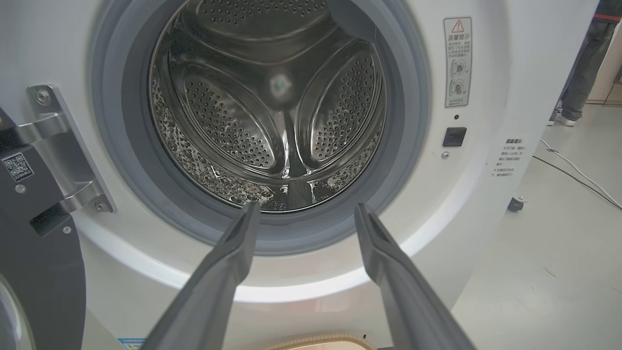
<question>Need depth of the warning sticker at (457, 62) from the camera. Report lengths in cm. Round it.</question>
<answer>21cm</answer>
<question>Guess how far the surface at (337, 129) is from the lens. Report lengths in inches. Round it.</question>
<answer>23in</answer>
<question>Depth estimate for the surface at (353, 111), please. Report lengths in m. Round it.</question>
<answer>0.56m</answer>
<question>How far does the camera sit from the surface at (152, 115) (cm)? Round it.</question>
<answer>28cm</answer>
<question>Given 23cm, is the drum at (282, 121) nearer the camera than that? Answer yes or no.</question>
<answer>No</answer>
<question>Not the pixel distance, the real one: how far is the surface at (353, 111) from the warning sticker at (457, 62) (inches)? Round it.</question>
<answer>14in</answer>
